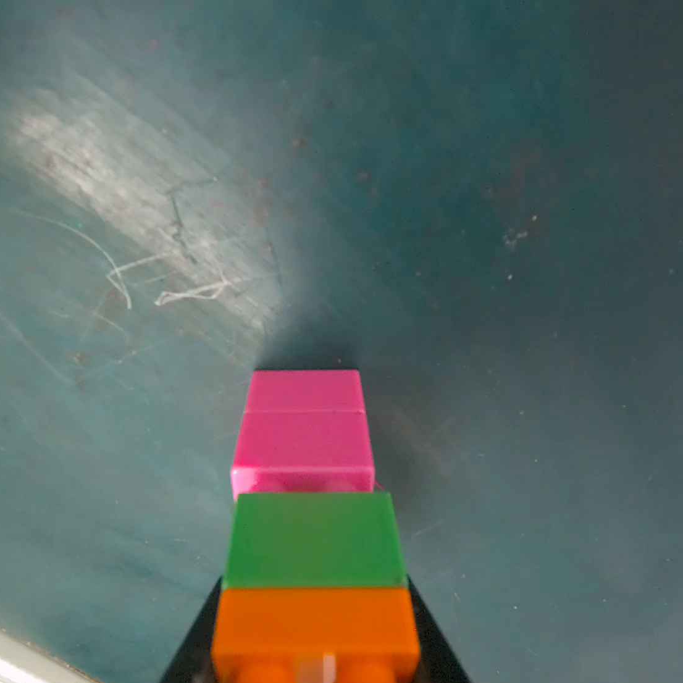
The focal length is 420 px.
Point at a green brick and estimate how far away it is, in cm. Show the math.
Location: (311, 540)
Endpoints: (230, 540), (399, 539)
Size in pixels = sqrt((399 - 230)**2 + (540 - 539)**2) = 169 px
True size ~ 3.3 cm
Distance from the camera = focal length * true size / size in pixels = 420 * 3.3 / 169 = 8.2 cm
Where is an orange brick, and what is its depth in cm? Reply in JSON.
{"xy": [317, 632], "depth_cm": 6.8}
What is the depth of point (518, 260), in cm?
11.0
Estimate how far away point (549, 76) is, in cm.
9.1
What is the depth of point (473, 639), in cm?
19.3
